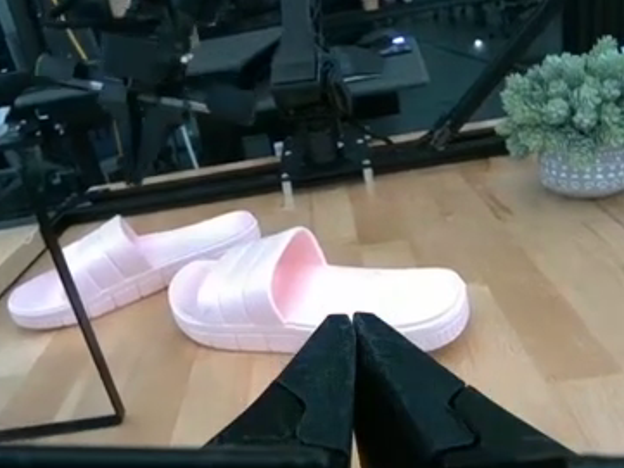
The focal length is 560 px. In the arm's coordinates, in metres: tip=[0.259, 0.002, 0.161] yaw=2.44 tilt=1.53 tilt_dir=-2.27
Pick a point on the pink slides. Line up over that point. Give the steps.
Pink slides: pixel (322, 285)
Spot straight below the gripper: below the picture
Offset right in the picture ≈ -0.017 m
Offset up in the picture ≈ 0.300 m
Picture right, in the arm's axes = (cos(yaw), sin(yaw)) = (cos(2.44), sin(2.44)) = (-0.764, 0.645)
Picture up, in the arm's axes = (-sin(yaw), cos(yaw)) = (-0.645, -0.764)
Move = offset right · picture right + offset up · picture up = -0.017 · (-0.764, 0.645) + 0.300 · (-0.645, -0.764) = (-0.181, -0.240) m
Goal = tip + move = (0.259, 0.002) + (-0.181, -0.240) = (0.078, -0.238) m
Distance to move = √((-0.181)² + (-0.240)²) = 0.301 m
Lined up before the move (within 0.02 m)? 0.301 ≥ 0.02, so no
